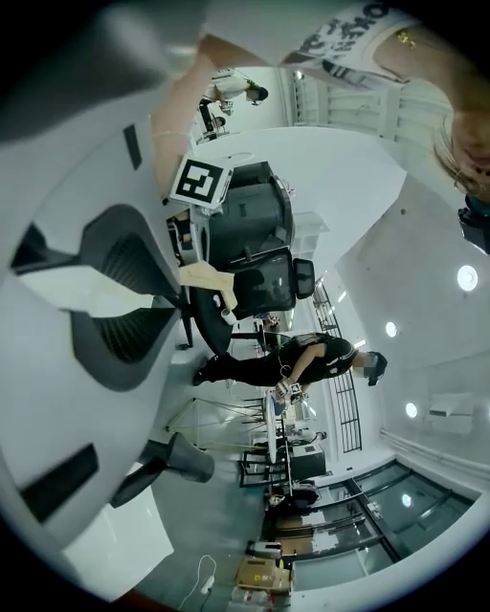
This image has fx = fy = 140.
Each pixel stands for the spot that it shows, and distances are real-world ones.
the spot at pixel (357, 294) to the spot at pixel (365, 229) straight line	4.2 m.
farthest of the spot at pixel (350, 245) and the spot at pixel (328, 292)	The spot at pixel (328, 292).
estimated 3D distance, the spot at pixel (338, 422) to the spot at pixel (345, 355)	5.1 m.
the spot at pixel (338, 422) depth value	3.6 m.
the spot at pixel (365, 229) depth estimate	2.3 m.
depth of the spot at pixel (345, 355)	1.0 m.
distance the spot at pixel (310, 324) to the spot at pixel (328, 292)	2.3 m.
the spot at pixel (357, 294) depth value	5.5 m.
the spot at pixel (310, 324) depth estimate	5.5 m.
